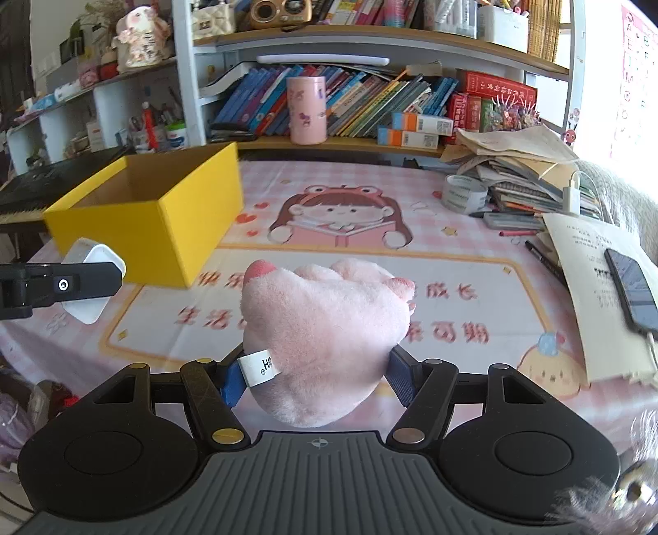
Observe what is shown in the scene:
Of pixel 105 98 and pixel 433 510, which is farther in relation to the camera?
pixel 105 98

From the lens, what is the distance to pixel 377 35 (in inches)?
21.14

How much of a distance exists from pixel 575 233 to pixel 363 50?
64.8 centimetres

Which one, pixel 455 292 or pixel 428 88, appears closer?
pixel 455 292

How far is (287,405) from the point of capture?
111 millimetres

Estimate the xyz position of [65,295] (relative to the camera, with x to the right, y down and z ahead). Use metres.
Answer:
(-0.121, 0.011, 0.111)

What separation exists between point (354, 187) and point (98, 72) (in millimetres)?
903

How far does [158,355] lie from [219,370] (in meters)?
0.222

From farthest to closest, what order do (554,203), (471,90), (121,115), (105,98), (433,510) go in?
(121,115), (105,98), (471,90), (554,203), (433,510)

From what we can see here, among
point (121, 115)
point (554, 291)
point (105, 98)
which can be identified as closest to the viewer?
point (554, 291)

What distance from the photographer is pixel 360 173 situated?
2.034 feet

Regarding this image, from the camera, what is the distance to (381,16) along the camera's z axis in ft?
1.679

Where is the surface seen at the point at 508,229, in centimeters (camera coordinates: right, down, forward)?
(31.9, -7.3, 44.0)

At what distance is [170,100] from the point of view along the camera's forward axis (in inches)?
32.89

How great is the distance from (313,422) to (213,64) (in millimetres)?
961

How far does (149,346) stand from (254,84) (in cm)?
67.9

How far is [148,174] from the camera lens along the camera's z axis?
476mm

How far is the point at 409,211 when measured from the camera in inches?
19.09

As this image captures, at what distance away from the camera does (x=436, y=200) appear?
0.519 meters

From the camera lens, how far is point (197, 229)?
0.353m

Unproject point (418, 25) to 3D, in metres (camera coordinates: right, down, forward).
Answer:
(0.237, -0.579, 0.515)

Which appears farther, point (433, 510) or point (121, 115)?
point (121, 115)

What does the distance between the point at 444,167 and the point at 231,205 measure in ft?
1.682
